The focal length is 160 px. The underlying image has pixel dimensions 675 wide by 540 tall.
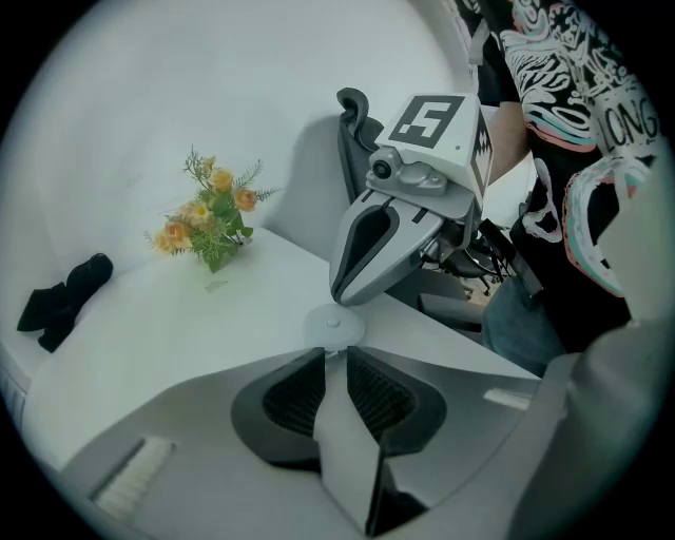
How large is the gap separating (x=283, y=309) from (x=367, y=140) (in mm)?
563

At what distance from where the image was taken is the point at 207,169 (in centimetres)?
19.4

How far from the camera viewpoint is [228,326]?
134mm

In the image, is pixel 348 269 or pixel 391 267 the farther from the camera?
pixel 348 269

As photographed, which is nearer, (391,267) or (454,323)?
(391,267)

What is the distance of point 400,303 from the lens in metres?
0.169

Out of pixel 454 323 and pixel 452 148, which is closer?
pixel 452 148

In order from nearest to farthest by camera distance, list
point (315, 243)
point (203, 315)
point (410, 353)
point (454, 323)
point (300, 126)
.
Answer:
point (410, 353) < point (203, 315) < point (454, 323) < point (300, 126) < point (315, 243)

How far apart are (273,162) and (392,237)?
1.480 ft

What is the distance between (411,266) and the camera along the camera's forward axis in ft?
0.394

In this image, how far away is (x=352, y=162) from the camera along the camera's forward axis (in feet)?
0.981

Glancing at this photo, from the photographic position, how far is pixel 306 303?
0.168m

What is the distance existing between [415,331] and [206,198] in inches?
13.40

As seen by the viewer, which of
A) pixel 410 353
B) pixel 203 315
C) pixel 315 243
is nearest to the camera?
pixel 410 353

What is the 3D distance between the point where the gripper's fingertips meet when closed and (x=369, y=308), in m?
0.060

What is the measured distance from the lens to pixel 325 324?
12.7cm

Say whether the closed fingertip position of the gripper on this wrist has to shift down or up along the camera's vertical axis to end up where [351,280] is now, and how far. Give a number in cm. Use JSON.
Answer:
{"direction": "up", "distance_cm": 4.5}

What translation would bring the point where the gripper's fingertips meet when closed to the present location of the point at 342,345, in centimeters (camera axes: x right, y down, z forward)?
(-0.4, 0.5, 0.6)

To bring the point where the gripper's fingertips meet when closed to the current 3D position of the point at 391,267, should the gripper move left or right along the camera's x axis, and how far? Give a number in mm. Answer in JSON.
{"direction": "right", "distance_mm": 32}

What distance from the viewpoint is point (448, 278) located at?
2.246 ft

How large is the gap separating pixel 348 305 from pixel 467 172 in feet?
0.414

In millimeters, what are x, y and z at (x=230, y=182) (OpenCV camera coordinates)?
(-167, -137, 204)

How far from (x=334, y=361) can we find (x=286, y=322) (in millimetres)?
59

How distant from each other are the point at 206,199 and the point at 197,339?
215mm

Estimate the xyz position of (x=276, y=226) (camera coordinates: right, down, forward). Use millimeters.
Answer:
(-190, -139, 475)

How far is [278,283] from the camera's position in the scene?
19.8 centimetres

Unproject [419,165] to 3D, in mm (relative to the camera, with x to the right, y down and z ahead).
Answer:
(63, -81, 101)
